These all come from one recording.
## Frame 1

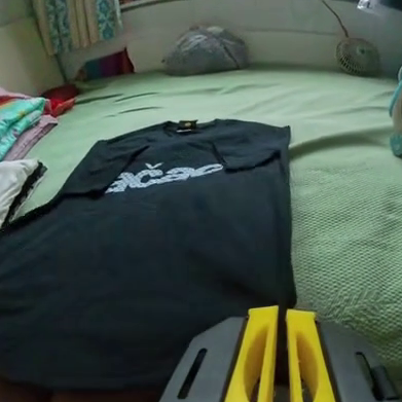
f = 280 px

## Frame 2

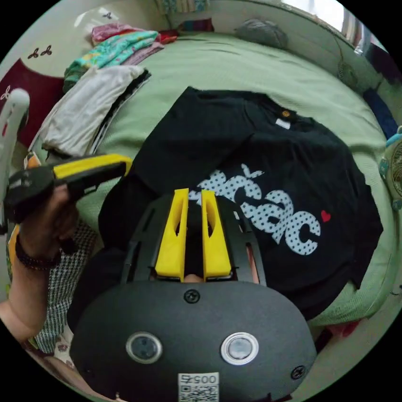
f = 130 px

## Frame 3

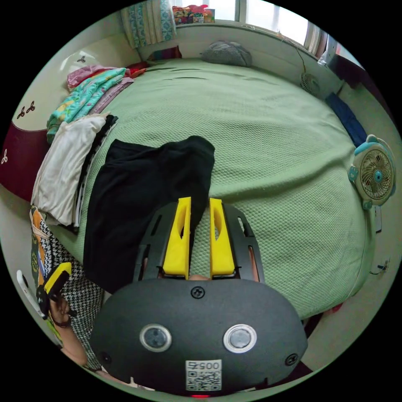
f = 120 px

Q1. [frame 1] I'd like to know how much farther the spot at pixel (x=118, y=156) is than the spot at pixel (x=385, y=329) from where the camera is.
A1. 17.9 inches.

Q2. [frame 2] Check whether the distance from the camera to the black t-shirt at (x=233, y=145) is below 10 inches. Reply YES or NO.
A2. YES.

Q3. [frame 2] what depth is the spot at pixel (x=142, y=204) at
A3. 8.8 inches.

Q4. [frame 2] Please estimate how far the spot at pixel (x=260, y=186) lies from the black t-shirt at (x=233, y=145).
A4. 3.4 inches.

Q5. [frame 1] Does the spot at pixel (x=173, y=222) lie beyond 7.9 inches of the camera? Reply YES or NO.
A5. YES.

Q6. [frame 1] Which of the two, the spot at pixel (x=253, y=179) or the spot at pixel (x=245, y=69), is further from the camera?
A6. The spot at pixel (x=245, y=69).

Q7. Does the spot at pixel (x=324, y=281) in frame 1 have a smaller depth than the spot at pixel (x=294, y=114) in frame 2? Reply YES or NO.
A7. NO.

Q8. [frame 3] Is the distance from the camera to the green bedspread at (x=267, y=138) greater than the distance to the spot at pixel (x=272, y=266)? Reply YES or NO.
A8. YES.

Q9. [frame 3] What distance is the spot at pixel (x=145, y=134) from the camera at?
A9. 10.2 inches.

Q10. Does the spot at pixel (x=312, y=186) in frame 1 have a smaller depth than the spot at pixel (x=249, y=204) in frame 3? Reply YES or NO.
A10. NO.

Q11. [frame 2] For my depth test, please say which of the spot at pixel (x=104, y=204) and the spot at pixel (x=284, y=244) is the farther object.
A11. The spot at pixel (x=104, y=204).

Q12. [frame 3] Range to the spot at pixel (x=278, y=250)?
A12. 7.4 inches.

